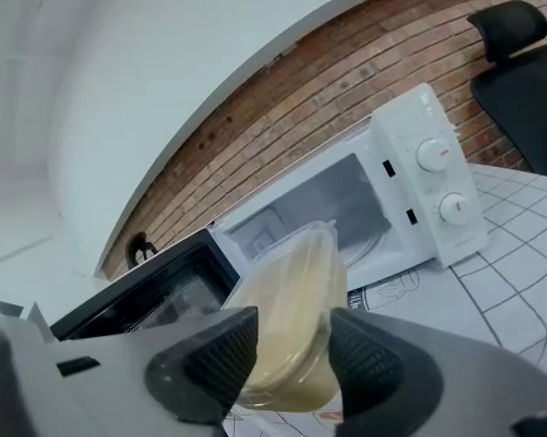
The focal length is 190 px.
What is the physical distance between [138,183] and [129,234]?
0.726 metres

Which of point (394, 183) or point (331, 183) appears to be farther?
point (331, 183)

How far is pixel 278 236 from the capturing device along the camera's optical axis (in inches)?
23.12

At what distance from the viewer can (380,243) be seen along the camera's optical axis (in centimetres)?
32.3

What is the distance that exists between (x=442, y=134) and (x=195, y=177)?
98.2 centimetres

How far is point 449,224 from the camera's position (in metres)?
0.191

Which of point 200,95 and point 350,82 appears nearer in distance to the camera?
point 350,82

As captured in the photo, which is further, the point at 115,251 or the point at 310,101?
the point at 115,251

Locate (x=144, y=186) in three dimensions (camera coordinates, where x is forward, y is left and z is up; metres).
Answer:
(0.980, 0.734, 0.181)

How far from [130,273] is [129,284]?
0.053 ft

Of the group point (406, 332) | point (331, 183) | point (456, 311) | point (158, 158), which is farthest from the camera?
point (158, 158)

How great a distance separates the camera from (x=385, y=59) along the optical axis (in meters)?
0.480

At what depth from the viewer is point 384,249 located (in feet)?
0.987

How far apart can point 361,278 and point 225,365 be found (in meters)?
0.285

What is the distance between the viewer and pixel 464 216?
6.61 inches

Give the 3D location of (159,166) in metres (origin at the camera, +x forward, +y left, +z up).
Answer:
(0.889, 0.582, 0.264)

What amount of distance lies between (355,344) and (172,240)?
4.275 feet

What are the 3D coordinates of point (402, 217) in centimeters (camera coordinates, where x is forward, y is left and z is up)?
(24.2, -18.7, 0.1)

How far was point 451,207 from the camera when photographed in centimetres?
17.3

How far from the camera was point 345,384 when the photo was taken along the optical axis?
0.085 meters

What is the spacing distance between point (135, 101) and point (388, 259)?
1174 millimetres

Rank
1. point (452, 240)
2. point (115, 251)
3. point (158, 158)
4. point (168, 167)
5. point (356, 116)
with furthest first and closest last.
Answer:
point (115, 251), point (168, 167), point (158, 158), point (356, 116), point (452, 240)

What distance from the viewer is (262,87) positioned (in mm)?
674
